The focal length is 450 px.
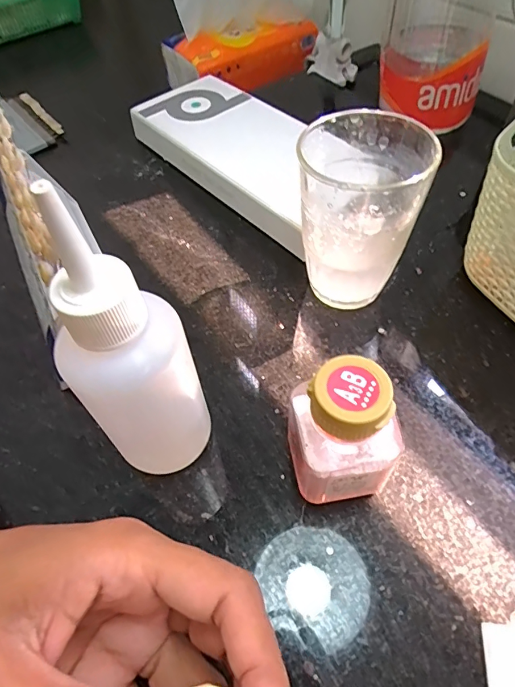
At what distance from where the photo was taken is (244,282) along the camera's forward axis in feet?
0.969

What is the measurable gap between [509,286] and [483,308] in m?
0.027

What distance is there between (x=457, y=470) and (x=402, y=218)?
125mm

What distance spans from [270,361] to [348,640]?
13.7 cm

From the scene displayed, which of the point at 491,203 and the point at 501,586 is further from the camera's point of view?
the point at 491,203

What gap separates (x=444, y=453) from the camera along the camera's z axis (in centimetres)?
22.1

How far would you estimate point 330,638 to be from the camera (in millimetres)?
179

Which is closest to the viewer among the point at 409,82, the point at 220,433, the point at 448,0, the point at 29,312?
the point at 220,433

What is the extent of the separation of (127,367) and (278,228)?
26.6 cm

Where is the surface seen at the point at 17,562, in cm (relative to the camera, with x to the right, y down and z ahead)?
(-7.7, 7.0, 14.3)

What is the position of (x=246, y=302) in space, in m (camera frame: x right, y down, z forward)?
(-0.007, -0.026, 0.283)

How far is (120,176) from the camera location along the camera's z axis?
1.241 ft

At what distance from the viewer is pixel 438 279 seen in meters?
0.289

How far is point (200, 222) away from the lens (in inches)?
12.94

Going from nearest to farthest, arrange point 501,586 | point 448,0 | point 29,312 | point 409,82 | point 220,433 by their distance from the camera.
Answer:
point 501,586 < point 220,433 < point 29,312 < point 448,0 < point 409,82

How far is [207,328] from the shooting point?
273mm

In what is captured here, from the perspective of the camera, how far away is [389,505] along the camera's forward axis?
0.207 meters

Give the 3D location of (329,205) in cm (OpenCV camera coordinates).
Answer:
(3.4, -6.6, 21.2)

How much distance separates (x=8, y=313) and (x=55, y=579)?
20.6cm

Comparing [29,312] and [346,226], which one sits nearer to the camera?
[346,226]

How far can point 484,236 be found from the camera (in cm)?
25.0

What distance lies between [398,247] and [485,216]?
5.2 cm
